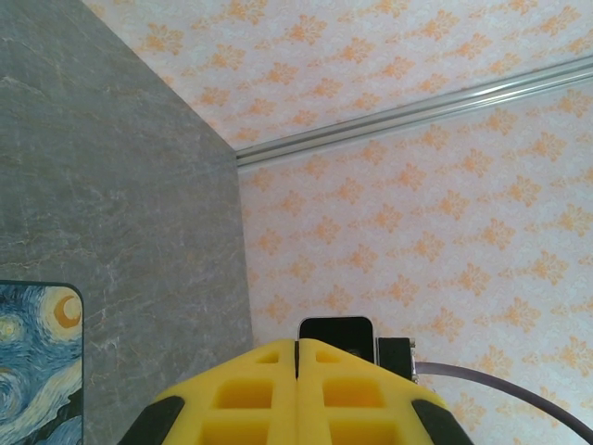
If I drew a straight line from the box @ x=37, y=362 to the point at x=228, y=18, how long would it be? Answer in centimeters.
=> 45.2
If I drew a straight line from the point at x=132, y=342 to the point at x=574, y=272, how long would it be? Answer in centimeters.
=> 68.1
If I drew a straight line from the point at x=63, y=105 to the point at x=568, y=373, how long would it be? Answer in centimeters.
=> 78.6
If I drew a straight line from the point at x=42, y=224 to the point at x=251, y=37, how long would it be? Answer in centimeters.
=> 37.5
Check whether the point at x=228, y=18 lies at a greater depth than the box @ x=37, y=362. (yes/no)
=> yes
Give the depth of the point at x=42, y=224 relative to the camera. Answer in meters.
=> 0.303
